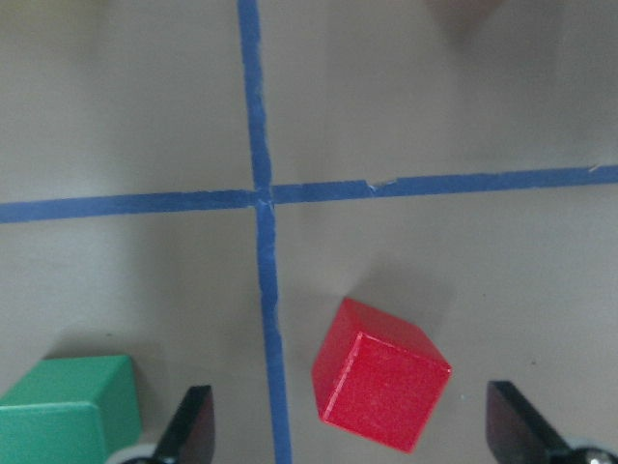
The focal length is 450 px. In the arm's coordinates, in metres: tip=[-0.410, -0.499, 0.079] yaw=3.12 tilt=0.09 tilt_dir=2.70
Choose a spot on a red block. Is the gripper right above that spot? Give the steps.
Red block: pixel (380, 374)
Where the gripper would land: (321, 312)
Error right in the image ≈ 0.022 m
Error up in the image ≈ -0.017 m
Image right, in the arm's axes = (cos(yaw), sin(yaw)) = (cos(3.12), sin(3.12)) = (-1.000, 0.022)
Image up, in the arm's axes = (-sin(yaw), cos(yaw)) = (-0.022, -1.000)
Move = error right * image right + error up * image up = 0.022 * (-1.000, 0.022) + (-0.017) * (-0.022, -1.000) = (-0.022, 0.017) m
Target = tip + move = (-0.410, -0.499) + (-0.022, 0.017) = (-0.432, -0.482) m
Length of the move = sqrt((-0.022)^2 + 0.017^2) = 0.028 m
Lined up (within 0.02 m)? 0.028 >= 0.02, so no
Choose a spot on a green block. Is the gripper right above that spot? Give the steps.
Green block: pixel (71, 413)
Where the gripper would land: (321, 312)
Error right in the image ≈ -0.116 m
Error up in the image ≈ -0.025 m
Image right, in the arm's axes = (cos(yaw), sin(yaw)) = (cos(3.12), sin(3.12)) = (-1.000, 0.022)
Image up, in the arm's axes = (-sin(yaw), cos(yaw)) = (-0.022, -1.000)
Move = error right * image right + error up * image up = -0.116 * (-1.000, 0.022) + (-0.025) * (-0.022, -1.000) = (0.117, 0.022) m
Target = tip + move = (-0.410, -0.499) + (0.117, 0.022) = (-0.293, -0.477) m
Length of the move = sqrt(0.117^2 + 0.022^2) = 0.119 m
Lined up (within 0.02 m)? 0.119 >= 0.02, so no
